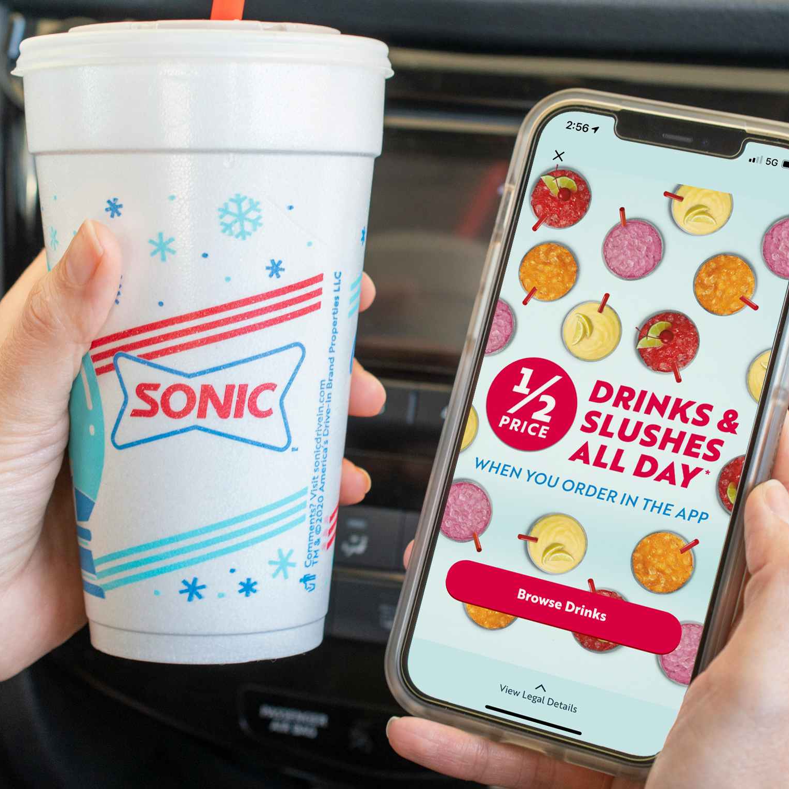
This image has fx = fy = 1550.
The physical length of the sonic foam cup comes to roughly 16.2 cm.
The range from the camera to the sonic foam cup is 38.8 cm.
